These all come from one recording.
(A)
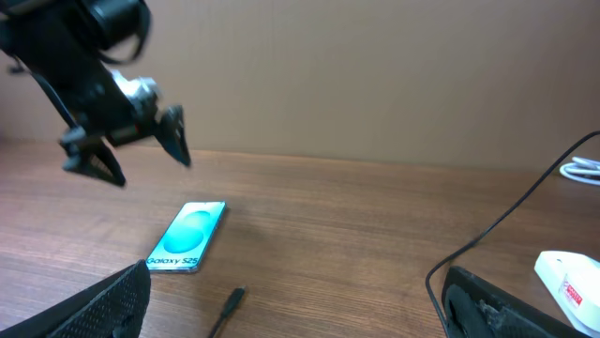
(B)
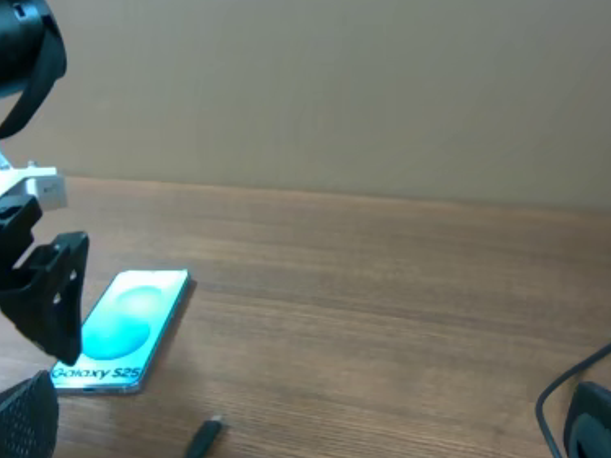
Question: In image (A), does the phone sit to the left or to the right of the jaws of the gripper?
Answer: left

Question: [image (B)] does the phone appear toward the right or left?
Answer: left

